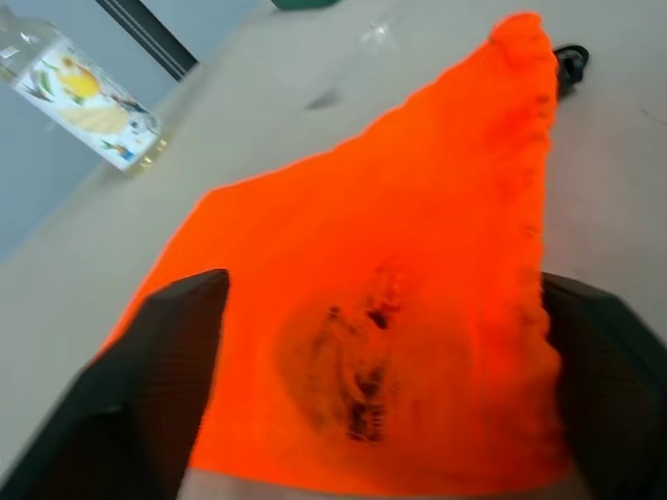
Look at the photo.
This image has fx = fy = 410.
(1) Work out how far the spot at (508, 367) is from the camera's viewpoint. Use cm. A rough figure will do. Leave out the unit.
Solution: 7
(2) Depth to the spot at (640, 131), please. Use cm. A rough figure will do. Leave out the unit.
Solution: 11
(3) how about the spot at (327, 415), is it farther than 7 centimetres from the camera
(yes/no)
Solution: Yes.
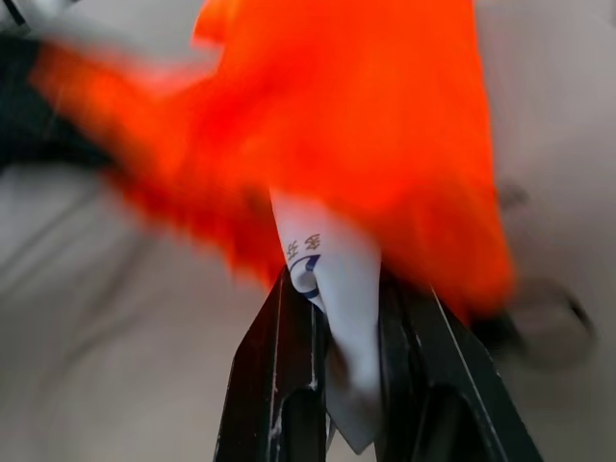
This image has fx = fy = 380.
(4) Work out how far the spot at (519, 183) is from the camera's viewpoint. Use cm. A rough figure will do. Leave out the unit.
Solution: 13
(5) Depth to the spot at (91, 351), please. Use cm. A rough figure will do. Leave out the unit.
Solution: 15
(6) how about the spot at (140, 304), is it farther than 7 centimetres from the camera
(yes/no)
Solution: Yes.
